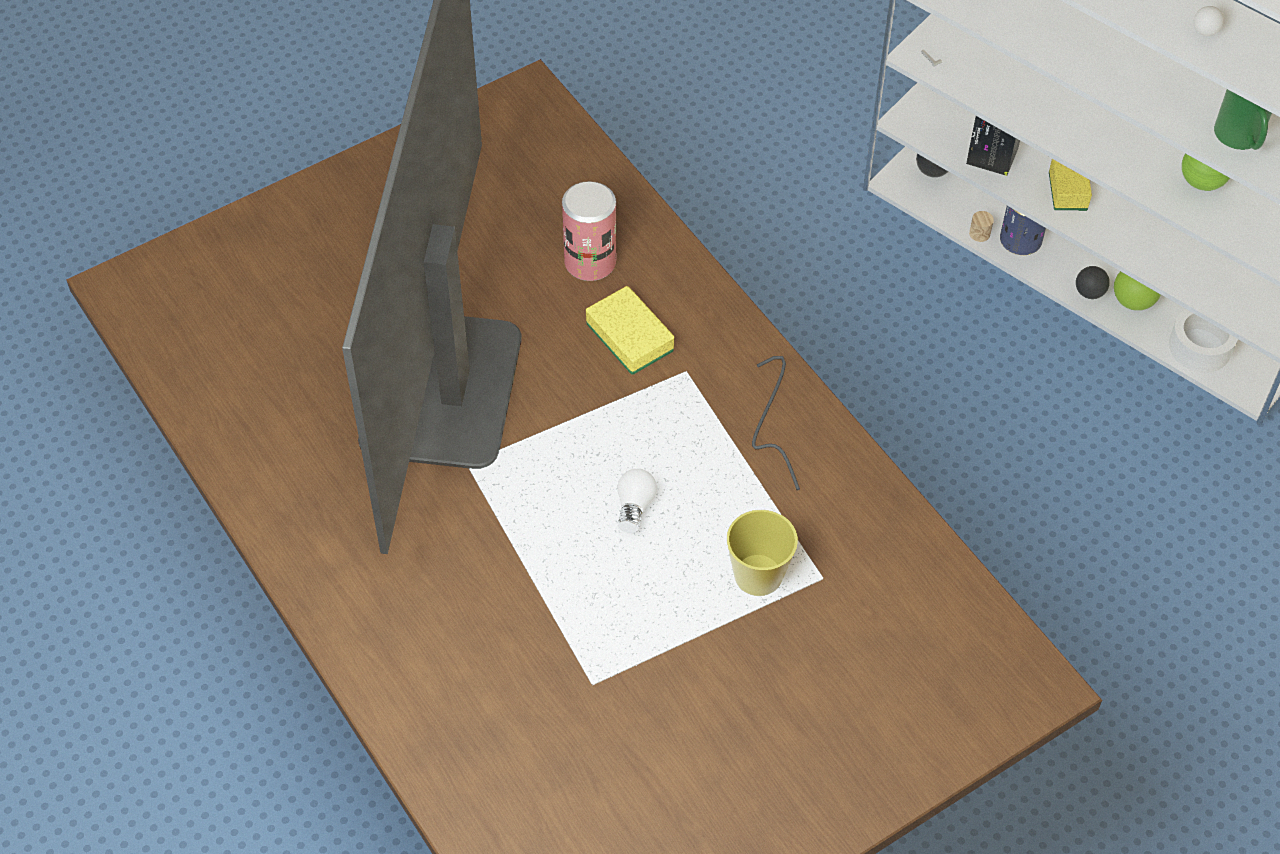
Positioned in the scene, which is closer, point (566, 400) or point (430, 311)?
point (430, 311)

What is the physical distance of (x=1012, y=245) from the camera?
359.8cm

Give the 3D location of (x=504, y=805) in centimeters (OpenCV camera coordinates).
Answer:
(-14.5, 40.6, 223.8)

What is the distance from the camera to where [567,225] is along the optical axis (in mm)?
2576

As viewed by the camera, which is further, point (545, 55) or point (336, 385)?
point (545, 55)

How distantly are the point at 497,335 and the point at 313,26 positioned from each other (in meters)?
1.56

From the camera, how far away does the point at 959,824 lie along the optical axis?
3021mm

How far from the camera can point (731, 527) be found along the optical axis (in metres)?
2.35

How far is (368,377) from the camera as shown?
207.6cm

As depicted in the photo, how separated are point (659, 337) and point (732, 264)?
1076mm

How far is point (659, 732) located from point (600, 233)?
0.64 m

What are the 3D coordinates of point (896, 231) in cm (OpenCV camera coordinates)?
(44.9, -34.3, 365.8)

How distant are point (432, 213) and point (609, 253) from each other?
1.131 feet

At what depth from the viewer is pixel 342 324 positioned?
260.7 cm

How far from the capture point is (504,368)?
2554 mm

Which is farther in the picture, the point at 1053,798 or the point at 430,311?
the point at 1053,798

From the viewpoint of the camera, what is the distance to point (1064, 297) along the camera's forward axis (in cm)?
356.3
